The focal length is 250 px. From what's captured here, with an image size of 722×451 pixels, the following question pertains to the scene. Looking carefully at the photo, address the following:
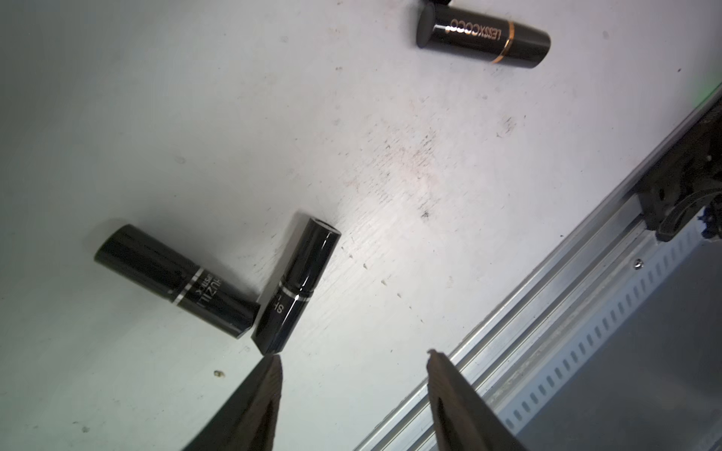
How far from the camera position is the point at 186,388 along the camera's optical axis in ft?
0.505

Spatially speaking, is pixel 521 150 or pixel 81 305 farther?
pixel 521 150

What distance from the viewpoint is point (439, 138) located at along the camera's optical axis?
163 millimetres

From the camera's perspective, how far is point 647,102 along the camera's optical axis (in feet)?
0.671

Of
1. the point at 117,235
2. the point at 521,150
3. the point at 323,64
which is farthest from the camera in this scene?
the point at 521,150

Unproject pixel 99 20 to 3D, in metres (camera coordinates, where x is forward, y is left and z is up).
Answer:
(0.110, 0.112, 0.082)

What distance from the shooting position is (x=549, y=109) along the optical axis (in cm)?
18.1

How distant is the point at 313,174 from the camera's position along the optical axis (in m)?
0.147

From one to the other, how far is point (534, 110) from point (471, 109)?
0.052 m

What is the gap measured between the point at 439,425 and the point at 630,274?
0.926 feet

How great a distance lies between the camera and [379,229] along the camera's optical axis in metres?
0.165

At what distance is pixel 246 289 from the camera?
5.92 inches

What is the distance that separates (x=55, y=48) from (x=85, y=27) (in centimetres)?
1.5

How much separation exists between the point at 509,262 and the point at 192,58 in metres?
0.240

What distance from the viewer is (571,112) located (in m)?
0.187

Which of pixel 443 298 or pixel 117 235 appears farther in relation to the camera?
pixel 443 298

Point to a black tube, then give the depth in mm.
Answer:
(296,291), 138 mm

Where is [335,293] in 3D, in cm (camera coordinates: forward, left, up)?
(16.7, 1.3, -4.4)
